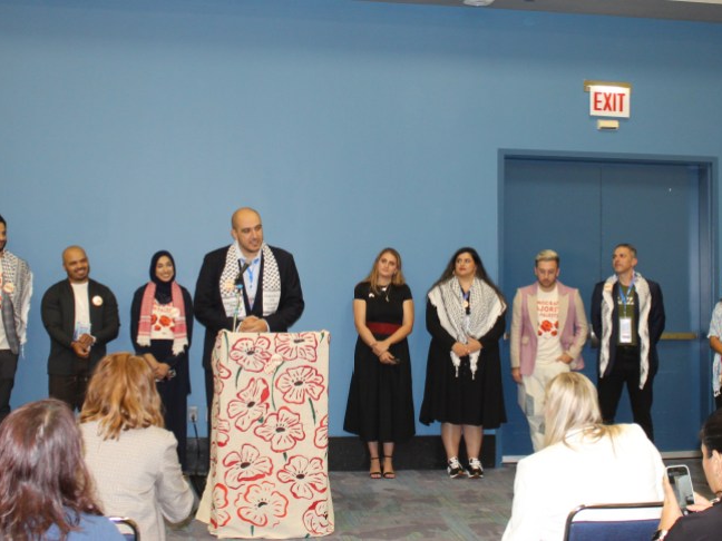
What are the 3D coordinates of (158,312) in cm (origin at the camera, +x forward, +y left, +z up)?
(544, 130, -27)

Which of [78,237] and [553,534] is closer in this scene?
[553,534]

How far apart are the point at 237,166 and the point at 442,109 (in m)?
1.56

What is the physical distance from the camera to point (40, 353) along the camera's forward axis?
19.0ft

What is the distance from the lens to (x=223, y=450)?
159 inches

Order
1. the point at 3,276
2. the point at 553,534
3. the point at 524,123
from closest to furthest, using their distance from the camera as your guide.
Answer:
the point at 553,534, the point at 3,276, the point at 524,123

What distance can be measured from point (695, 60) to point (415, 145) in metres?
2.35

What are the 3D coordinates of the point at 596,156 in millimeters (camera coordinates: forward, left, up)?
(6450, -1786, 866)

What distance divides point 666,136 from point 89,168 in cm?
431

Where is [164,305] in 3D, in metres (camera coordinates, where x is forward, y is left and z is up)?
(5.46, 1.27, -0.23)

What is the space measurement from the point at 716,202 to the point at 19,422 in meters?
6.08

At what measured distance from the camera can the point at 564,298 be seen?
5920 millimetres

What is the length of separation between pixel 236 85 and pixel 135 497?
3949 millimetres

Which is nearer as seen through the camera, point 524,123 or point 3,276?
point 3,276

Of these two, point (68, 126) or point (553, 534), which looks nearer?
point (553, 534)

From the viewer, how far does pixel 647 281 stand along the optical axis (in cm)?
598

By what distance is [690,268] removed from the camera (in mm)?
6747

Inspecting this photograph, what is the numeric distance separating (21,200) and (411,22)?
9.93ft

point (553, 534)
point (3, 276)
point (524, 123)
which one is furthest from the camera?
point (524, 123)

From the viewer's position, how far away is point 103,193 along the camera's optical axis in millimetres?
5824

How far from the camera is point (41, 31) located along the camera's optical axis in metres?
5.77

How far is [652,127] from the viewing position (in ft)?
21.5

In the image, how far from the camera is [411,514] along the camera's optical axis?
4706 mm
